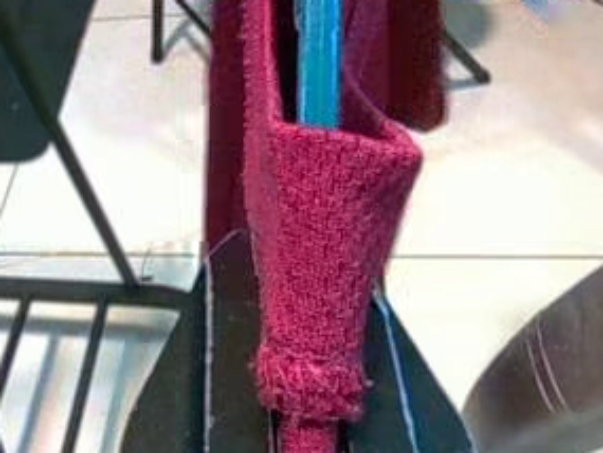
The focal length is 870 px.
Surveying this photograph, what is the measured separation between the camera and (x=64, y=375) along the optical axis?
1.14m

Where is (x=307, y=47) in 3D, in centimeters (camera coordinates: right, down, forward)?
(0.0, -1.5, 7.3)

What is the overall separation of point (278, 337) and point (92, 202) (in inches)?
35.00

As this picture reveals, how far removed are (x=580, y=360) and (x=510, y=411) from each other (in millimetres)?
88

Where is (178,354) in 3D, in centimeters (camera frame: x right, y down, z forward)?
(-1.1, 1.2, 8.0)

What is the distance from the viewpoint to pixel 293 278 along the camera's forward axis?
2.86 inches

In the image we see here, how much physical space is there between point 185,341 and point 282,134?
2.3cm

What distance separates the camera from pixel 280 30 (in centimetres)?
8.1

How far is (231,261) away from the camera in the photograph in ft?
0.29

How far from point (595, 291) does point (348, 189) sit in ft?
1.59

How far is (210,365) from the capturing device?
7.7 centimetres

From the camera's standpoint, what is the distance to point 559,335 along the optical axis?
548mm

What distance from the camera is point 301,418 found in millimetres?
73

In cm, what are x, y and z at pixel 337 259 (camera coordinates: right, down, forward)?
(0.3, 0.3, 7.2)

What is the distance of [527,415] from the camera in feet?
1.92

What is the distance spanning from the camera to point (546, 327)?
0.56 metres
